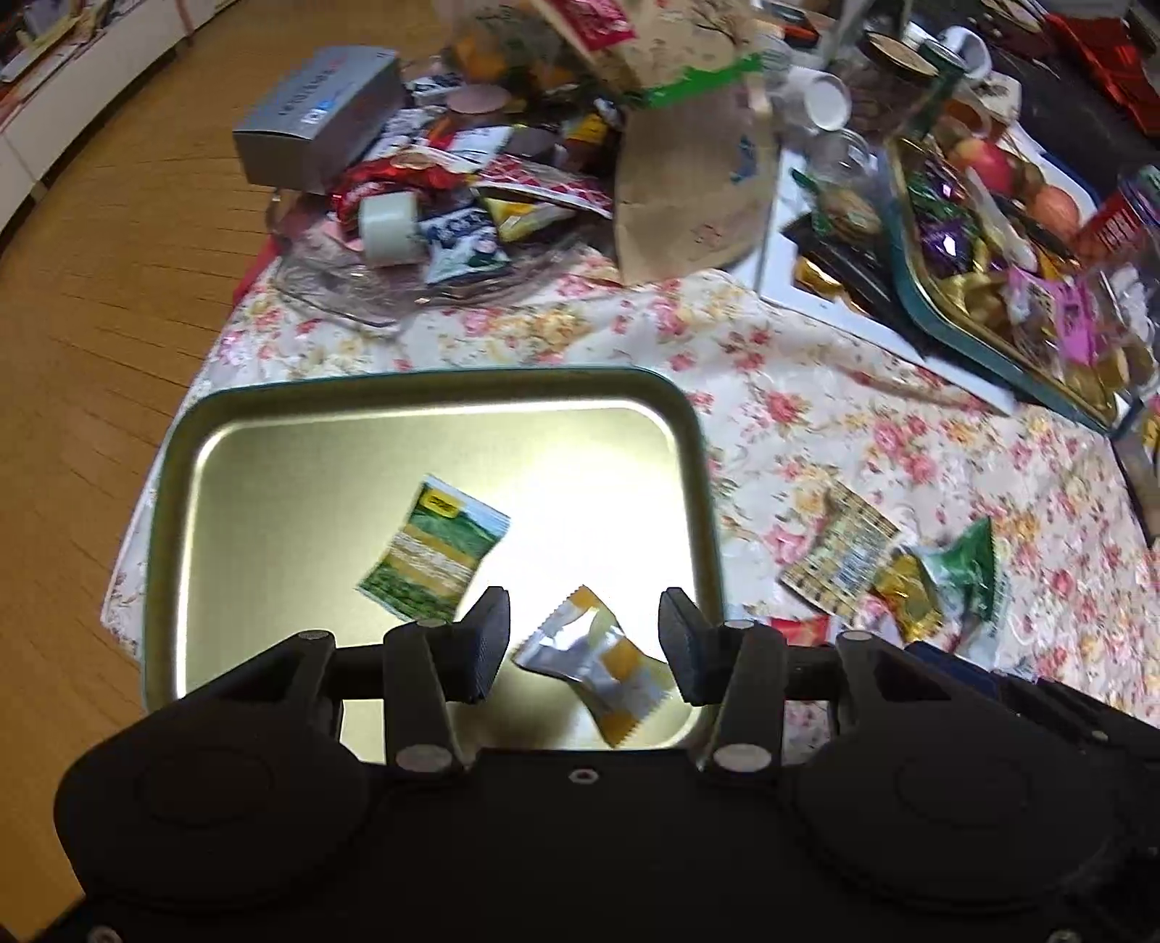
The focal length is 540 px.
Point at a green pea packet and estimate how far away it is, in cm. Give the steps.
Position in the image: (433, 548)
Opposite edges: (397, 615), (470, 496)
Size in pixels = √((470 − 397)² + (615 − 496)²) = 140 px
Actual size ≈ 7.3 cm
Distance from the camera = focal length × actual size / size in pixels = 540 × 7.3 / 140 = 28.2 cm
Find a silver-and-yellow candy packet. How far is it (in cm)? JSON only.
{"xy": [595, 664], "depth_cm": 24.9}
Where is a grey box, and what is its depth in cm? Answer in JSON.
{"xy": [320, 120], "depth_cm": 27.1}
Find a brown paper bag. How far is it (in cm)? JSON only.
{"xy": [689, 189], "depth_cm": 29.3}
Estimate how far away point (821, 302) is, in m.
0.33
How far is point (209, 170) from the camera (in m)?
0.78
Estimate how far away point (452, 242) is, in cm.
30.5
